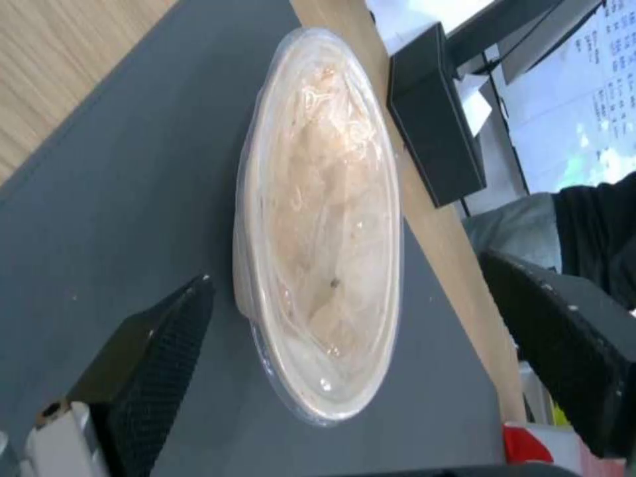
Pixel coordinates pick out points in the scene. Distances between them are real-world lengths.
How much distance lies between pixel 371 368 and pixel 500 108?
2.869 meters

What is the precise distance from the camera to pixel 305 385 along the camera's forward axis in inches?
6.09

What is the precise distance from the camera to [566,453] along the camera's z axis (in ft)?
1.941

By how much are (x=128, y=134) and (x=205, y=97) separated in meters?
0.066

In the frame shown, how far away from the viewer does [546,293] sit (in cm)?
8.8

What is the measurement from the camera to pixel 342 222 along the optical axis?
0.849 feet

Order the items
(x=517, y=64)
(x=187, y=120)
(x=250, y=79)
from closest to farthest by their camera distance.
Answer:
(x=187, y=120), (x=250, y=79), (x=517, y=64)

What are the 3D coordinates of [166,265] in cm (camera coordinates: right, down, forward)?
(-8.5, 0.9, 18.3)

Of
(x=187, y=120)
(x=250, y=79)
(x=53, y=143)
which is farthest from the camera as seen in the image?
(x=250, y=79)

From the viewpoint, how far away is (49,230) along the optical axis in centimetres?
14.4

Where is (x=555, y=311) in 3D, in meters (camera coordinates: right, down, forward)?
(0.063, 0.013, 0.085)

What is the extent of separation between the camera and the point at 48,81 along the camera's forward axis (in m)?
0.157

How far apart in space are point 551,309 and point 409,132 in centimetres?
47.9

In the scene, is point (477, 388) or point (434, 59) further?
point (477, 388)

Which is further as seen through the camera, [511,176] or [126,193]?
[511,176]

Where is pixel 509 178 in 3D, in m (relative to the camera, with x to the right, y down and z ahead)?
(1.705, -0.440, 2.860)

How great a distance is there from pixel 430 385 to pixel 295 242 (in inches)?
12.38

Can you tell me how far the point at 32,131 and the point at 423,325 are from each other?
0.452m

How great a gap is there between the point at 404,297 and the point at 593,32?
8.755 feet

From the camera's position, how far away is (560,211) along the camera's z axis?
103.8 cm

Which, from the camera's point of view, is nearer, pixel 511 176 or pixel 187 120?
pixel 187 120

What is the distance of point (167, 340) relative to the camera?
0.286 feet

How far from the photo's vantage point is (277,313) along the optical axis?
0.151m
